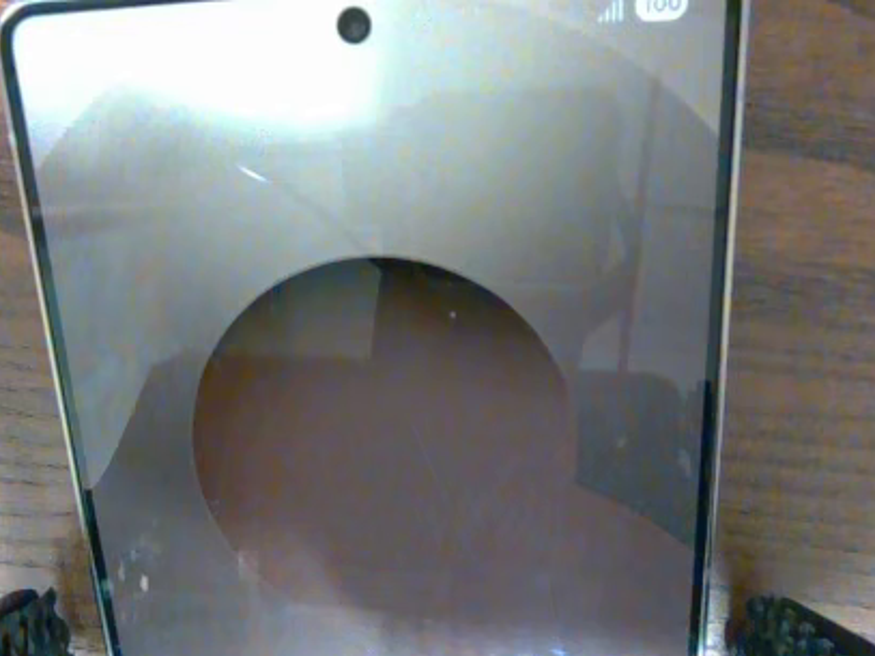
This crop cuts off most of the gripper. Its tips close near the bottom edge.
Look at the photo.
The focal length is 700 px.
The alignment correction needed for the phone at <377, 388> in the end effector's frame is 0.4 cm left and 3.3 cm up.
